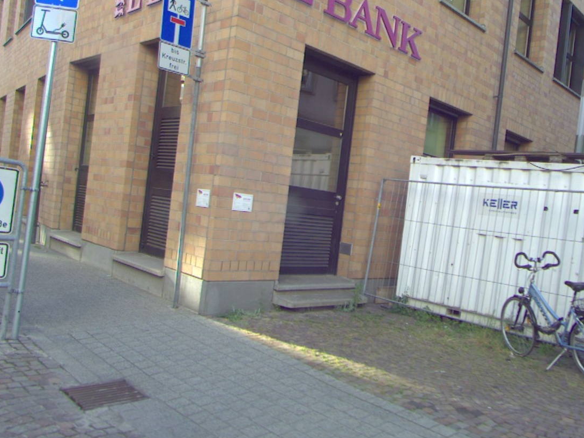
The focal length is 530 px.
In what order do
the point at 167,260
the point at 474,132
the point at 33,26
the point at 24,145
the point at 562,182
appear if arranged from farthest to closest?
the point at 24,145, the point at 474,132, the point at 167,260, the point at 562,182, the point at 33,26

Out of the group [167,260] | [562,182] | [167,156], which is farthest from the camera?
[167,156]

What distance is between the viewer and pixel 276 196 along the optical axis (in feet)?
23.4

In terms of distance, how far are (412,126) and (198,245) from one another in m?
4.21

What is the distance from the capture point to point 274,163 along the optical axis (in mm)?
7076

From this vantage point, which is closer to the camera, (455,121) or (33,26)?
(33,26)

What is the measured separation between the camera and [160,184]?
8.54m

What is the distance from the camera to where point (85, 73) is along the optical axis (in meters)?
11.0

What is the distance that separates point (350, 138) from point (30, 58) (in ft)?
32.5

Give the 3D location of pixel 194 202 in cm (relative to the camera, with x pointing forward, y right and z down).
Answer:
(698, -124, -21)

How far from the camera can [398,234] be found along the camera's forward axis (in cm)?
892

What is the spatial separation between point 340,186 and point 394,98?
1656 millimetres

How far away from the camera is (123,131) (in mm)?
8747

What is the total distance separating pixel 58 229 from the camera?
1094 centimetres

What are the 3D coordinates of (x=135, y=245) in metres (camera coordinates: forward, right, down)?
(8.75, -2.46, 0.41)

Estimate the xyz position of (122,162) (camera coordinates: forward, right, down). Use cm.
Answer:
(872, -265, -85)

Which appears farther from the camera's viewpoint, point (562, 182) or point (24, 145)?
point (24, 145)

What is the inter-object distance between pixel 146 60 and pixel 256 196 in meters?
3.22

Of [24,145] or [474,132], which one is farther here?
[24,145]

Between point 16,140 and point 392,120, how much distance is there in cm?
1182

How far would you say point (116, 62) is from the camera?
9.12 m

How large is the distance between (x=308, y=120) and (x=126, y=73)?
3.02 meters

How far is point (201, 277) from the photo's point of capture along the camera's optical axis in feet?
22.2
